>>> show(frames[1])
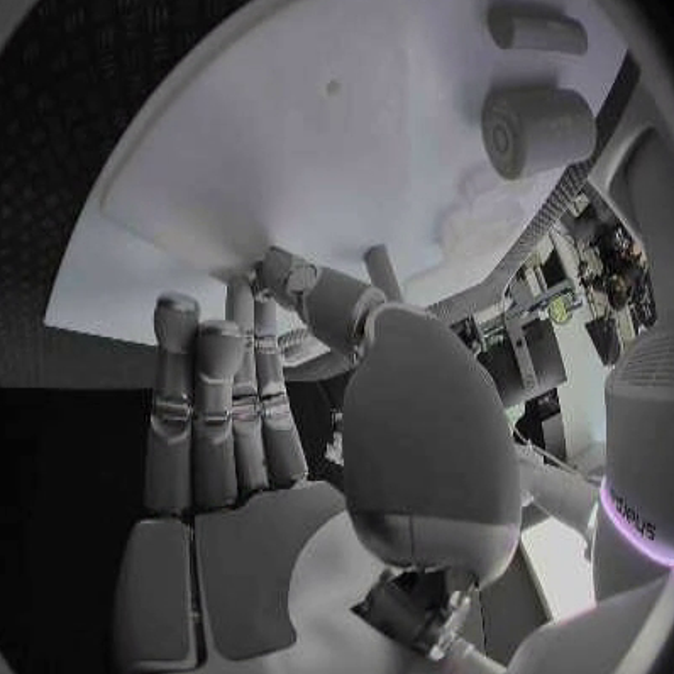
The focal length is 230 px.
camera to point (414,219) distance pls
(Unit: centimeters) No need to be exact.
15 centimetres

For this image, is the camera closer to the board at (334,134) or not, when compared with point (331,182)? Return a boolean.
true

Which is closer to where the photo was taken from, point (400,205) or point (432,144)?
point (432,144)

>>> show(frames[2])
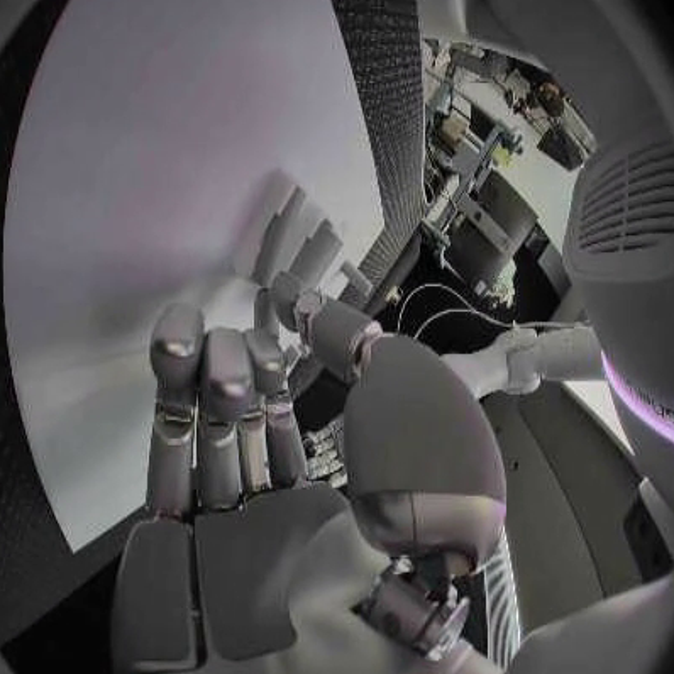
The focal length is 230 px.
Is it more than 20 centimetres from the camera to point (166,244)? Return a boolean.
false

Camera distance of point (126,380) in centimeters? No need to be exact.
9 centimetres

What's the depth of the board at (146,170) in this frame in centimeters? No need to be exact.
5 centimetres

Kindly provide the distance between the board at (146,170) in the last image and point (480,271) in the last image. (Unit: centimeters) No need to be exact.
140 centimetres

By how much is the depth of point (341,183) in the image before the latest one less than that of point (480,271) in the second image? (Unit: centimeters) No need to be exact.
103 centimetres

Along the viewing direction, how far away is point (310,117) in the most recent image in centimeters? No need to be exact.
11 centimetres

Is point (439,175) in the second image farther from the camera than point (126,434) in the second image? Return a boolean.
true

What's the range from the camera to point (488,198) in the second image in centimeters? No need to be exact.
104 centimetres

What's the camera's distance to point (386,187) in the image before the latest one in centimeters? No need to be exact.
12 centimetres

